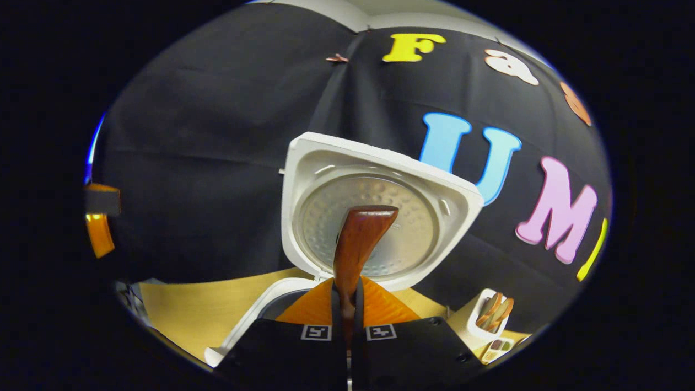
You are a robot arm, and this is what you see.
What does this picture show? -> It is a fisheye view of a gripper with orange fingers holding a brown wooden utensil near a white appliance with its lid raised, against a black backdrop with colorful letters.
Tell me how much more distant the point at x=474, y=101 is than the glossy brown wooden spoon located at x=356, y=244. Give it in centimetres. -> roughly 29.5 cm
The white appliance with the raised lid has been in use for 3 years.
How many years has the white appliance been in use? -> It has been in use for 3 years.
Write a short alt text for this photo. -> A gripper holds a glossy brown wooden utensil in front of an open white appliance, with colorful letters on a black cloth behind.
